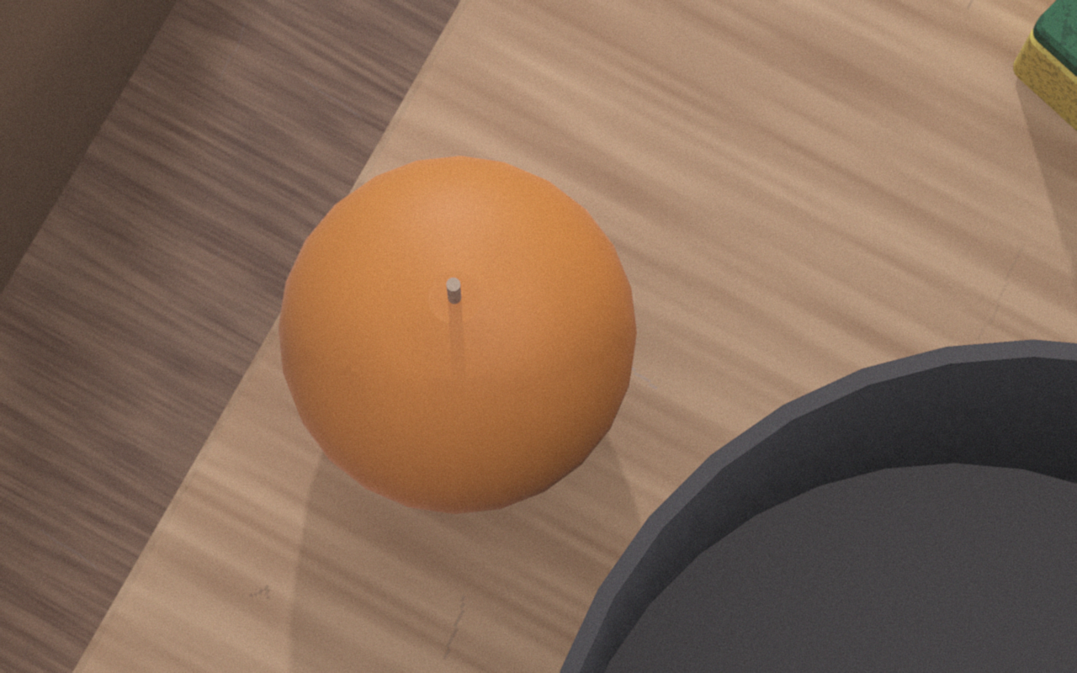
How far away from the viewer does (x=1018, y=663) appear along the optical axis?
22.08 inches

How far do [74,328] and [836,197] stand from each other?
36.07 inches

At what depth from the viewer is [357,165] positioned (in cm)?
147.1

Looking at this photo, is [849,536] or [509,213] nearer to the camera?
[509,213]

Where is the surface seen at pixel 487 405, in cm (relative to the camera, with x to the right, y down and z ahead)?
(-0.9, 1.2, 51.6)

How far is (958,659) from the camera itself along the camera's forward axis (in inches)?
22.08

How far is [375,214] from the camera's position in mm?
526

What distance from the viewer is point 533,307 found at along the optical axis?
1.696 feet

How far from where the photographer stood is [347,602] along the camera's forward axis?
1.859 ft

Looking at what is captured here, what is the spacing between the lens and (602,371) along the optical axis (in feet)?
1.729

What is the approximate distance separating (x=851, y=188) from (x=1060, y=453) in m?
0.074

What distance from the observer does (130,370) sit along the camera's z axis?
4.747 feet

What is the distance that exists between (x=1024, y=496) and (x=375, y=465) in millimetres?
133

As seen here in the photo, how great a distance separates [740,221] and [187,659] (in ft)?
0.468

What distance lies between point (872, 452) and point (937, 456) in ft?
0.069

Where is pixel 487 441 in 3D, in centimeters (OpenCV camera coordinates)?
(-0.9, 1.9, 51.9)

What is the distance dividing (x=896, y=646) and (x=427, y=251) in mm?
126

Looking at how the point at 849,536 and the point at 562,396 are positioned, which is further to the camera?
the point at 849,536

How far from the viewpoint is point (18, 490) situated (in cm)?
143.3

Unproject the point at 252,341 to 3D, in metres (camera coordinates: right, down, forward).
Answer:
(-0.145, 0.003, 1.450)
